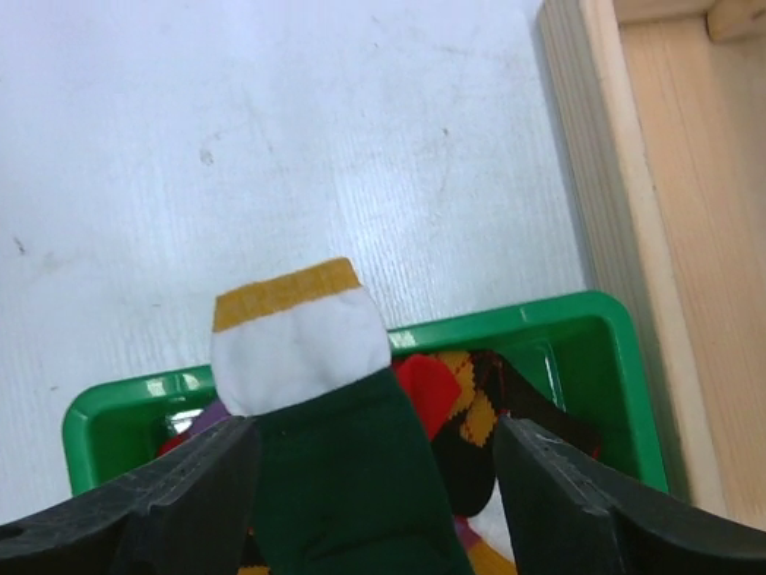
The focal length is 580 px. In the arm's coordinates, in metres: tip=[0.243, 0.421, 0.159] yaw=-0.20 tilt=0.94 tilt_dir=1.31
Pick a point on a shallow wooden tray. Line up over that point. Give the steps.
Shallow wooden tray: at (708, 147)
Spot straight below the gripper: (353, 412)
Offset right in the picture ≈ 0.202 m
Offset up in the picture ≈ 0.146 m
Picture right, in the arm's axes = (cos(yaw), sin(yaw)) = (cos(-0.20), sin(-0.20)) = (0.980, -0.199)
Picture up, in the arm's axes = (-sin(yaw), cos(yaw)) = (0.199, 0.980)
Move = offset right × picture right + offset up × picture up = 0.202 × (0.980, -0.199) + 0.146 × (0.199, 0.980) = (0.227, 0.103) m
Goal = tip + move = (0.243, 0.421) + (0.227, 0.103) = (0.470, 0.524) m
Distance to move = √(0.227² + 0.103²) = 0.249 m
Already lined up (within 0.02 m)? 0.249 ≥ 0.02, so no
